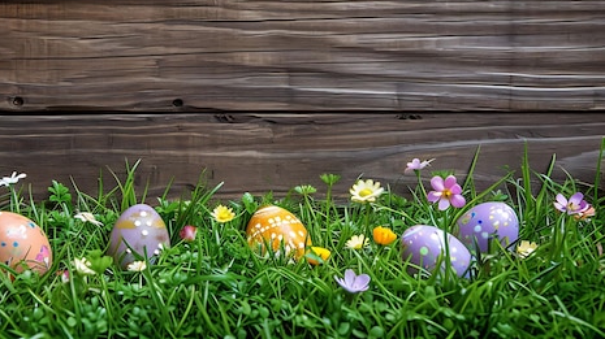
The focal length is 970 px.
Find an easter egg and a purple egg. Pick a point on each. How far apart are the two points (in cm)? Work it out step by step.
Easter egg: at (13, 242), depth: about 68.8 cm
Purple egg: at (433, 250), depth: about 68.4 cm
Offset across the image: about 29.6 cm
Depth offset = 68.8 - 68.4 = 0.4 cm
Straight-line distance = sqrt(offset across the image^2 + depth offset^2) = sqrt(29.6^2 + 0.4^2) = 29.6 cm
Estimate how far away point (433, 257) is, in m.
0.682
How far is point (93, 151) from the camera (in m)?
0.811
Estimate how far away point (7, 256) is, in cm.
68.6
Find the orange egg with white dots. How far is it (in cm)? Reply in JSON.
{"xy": [277, 233], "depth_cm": 71.7}
